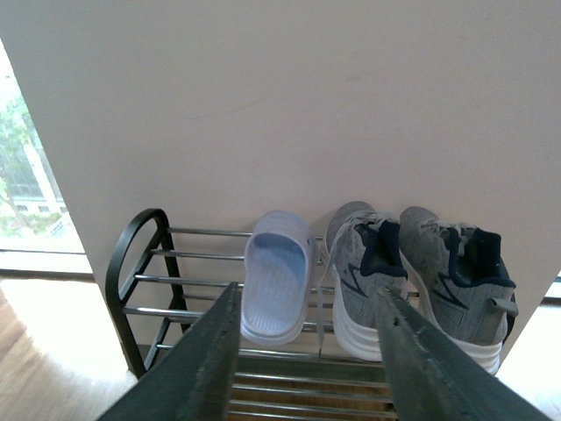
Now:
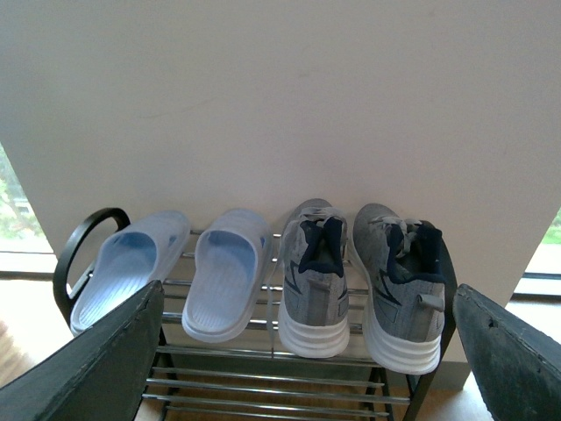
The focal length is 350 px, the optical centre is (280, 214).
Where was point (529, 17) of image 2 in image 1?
[531, 20]
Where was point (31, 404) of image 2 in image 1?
on the gripper
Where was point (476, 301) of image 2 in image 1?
on the gripper
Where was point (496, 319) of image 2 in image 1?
on the gripper
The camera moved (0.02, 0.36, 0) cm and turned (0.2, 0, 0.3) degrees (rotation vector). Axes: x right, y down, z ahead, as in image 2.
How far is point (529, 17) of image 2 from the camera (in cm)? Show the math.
Match in image 1: (531, 20)
Lens distortion: small
With the camera's turn undone = (531, 20) rotated by (-0.2, 0, -0.3) degrees = (530, 20)
Disparity in y = 20 - 17 = 3 px, too small to triangulate
Depth: about 42.7 cm
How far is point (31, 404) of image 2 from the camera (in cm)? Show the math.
Match in image 1: it moves with the camera, so can't triangulate
Depth: about 5.7 cm
